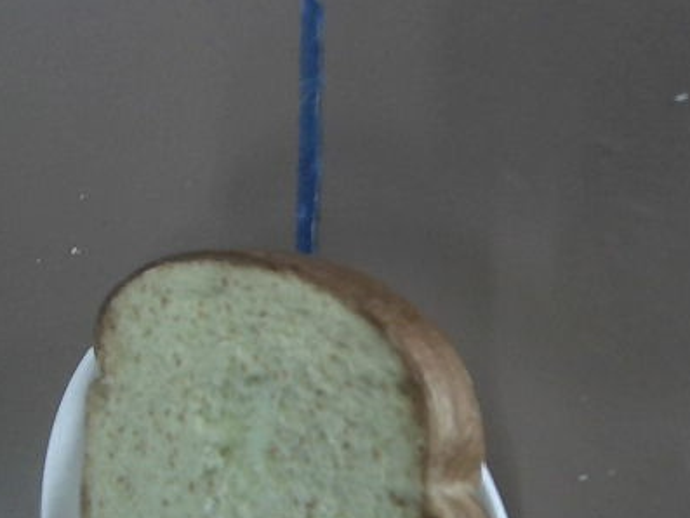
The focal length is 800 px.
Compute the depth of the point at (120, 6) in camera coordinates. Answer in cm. In this image, the depth of the point at (120, 6) is roughly 33.9 cm.
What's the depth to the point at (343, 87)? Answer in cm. The distance from the camera to the point at (343, 87) is 28.4 cm.
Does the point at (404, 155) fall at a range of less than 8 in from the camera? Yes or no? No
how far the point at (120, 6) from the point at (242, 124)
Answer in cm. A straight line from the point at (120, 6) to the point at (242, 124) would be 8.5 cm long.
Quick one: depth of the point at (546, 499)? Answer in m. The distance between the lens and the point at (546, 499) is 0.252 m.
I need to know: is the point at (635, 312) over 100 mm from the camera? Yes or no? Yes
